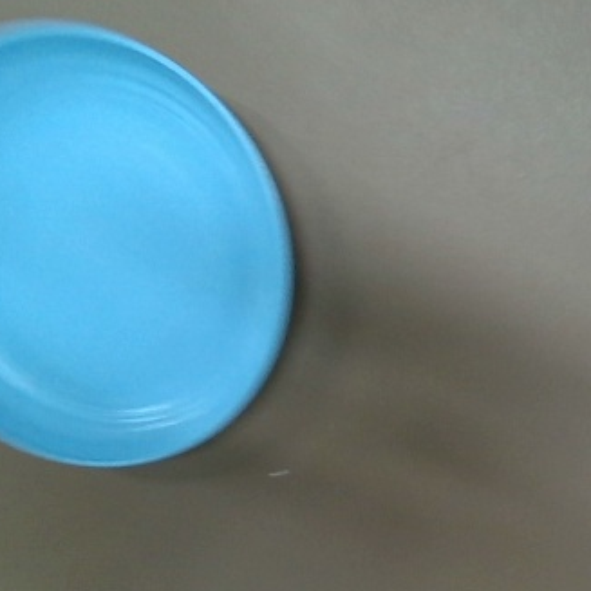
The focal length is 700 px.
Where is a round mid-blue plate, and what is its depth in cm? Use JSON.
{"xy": [76, 239], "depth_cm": 33.3}
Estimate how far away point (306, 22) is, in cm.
30.3
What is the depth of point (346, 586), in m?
0.38
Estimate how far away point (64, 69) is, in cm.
30.6
